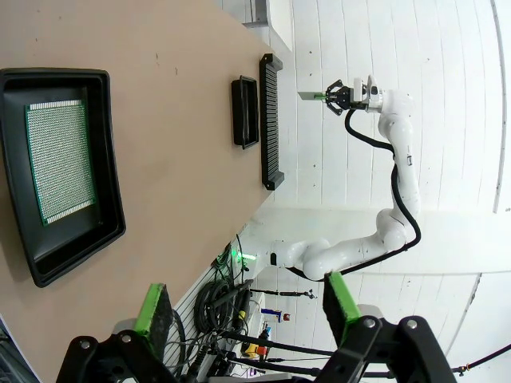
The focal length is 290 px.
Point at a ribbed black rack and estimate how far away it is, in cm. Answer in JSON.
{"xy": [270, 64], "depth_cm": 92.7}
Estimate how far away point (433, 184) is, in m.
1.899
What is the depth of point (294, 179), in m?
2.237
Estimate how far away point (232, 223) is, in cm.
75.3
